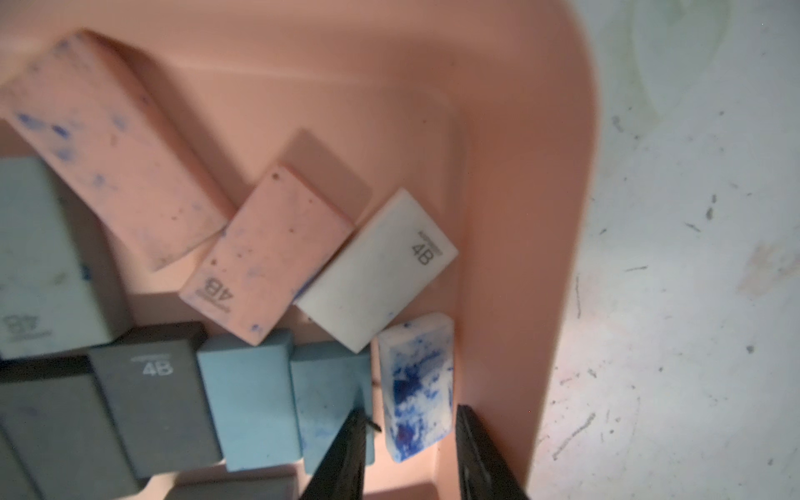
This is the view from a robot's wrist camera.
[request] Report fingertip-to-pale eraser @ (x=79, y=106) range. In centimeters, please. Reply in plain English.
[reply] Straight-line range from the fingertips to the pale eraser @ (x=79, y=106): 11.3 cm.
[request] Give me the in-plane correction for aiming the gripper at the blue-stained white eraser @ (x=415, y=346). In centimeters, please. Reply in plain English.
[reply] In the wrist camera view, aligning the jaws with the blue-stained white eraser @ (x=415, y=346) takes a move of 0.3 cm to the right and 2.4 cm up.
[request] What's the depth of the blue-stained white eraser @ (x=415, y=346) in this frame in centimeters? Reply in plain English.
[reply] The camera's distance to the blue-stained white eraser @ (x=415, y=346) comes out to 8.9 cm.
